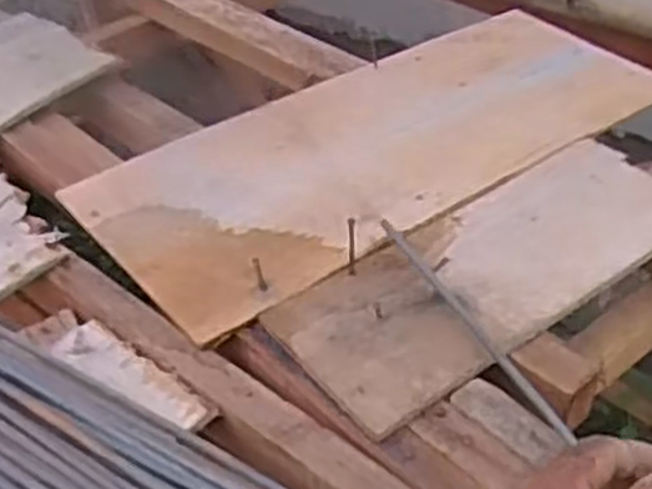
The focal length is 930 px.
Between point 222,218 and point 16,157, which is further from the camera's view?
point 16,157

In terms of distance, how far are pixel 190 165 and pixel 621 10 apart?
614 millimetres

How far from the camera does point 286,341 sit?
69.4cm

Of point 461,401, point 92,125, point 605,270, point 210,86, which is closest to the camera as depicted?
point 461,401

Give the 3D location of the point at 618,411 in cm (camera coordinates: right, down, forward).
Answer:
(57.0, 32.5, 177.0)

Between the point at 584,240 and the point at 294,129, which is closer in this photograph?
the point at 584,240

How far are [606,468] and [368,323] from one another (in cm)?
30.5

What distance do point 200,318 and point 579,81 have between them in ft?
1.649

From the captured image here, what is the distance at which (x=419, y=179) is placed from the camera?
2.740ft

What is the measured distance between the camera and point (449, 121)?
914mm

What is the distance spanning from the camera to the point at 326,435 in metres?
0.620

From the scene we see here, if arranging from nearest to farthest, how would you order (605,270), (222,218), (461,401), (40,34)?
(461,401) → (605,270) → (222,218) → (40,34)

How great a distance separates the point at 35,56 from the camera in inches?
42.30

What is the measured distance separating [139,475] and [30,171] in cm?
41.9

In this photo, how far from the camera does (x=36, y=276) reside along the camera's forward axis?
2.580ft

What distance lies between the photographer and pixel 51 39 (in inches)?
43.82

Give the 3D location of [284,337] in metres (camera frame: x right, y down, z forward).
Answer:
(-0.030, 0.069, 0.696)

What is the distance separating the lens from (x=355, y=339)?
68.4 cm

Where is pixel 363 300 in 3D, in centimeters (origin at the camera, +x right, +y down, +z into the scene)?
(2.9, 4.2, 71.2)

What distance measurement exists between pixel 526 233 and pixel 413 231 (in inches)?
3.72

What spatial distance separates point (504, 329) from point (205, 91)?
196.2 cm

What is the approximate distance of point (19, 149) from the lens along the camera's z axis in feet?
3.076
